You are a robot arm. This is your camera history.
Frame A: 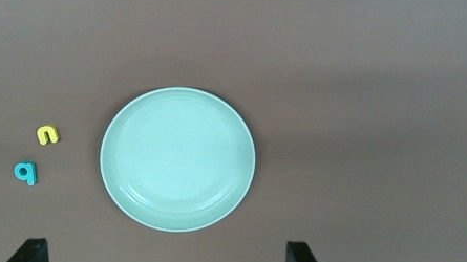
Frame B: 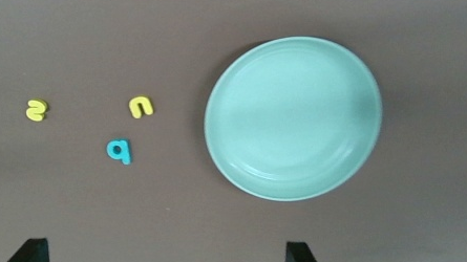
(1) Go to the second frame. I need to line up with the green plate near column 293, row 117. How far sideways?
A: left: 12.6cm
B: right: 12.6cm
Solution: B
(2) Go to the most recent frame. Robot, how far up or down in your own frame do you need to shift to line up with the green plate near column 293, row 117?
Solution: Up: 0.6cm.
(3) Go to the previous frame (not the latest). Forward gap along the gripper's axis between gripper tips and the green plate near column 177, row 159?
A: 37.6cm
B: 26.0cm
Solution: A
